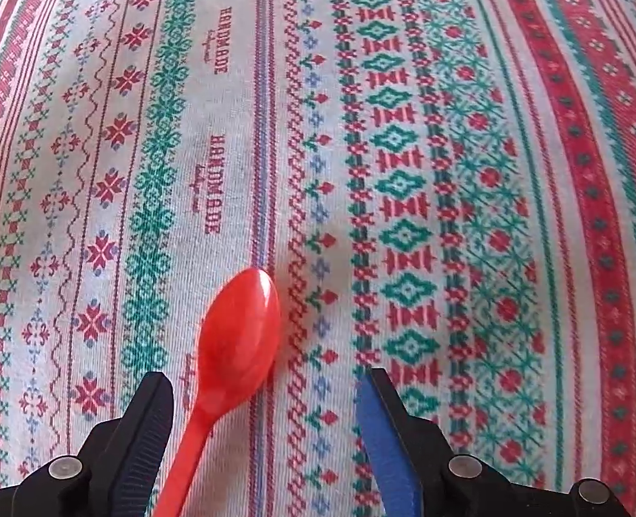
### how far apart pixel (170, 199) and the red plastic spoon at (229, 355)
[A] 6.6 cm
[B] 1.9 cm
[C] 4.4 cm
[D] 2.9 cm
A

### how far apart pixel (544, 263) and pixel (114, 412)
[A] 11.3 cm
[B] 15.9 cm
B

### how far apart pixel (449, 105) and pixel (570, 314)
[A] 4.5 cm
[B] 8.5 cm
[C] 29.9 cm
[D] 15.9 cm
B

### how far apart pixel (345, 265) and pixel (259, 205)
[A] 8.4 cm
[B] 3.8 cm
[C] 18.4 cm
B

### At what distance from the camera does pixel (544, 263) appear?
[A] 3.0 cm
[B] 1.4 cm
[C] 6.3 cm
[D] 13.3 cm
D

